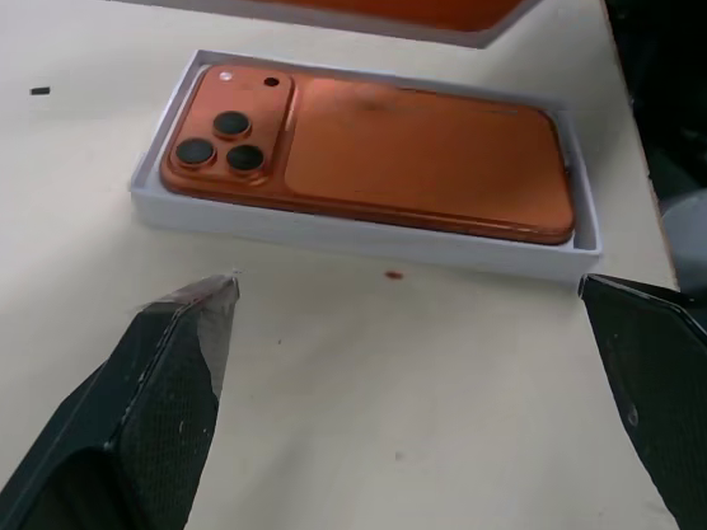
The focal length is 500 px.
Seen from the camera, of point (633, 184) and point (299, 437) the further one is point (633, 184).
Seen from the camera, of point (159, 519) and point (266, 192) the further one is point (266, 192).
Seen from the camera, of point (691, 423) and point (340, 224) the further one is point (340, 224).
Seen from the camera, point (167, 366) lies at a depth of 6.7 cm.
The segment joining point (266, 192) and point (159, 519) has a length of 14.1 cm.
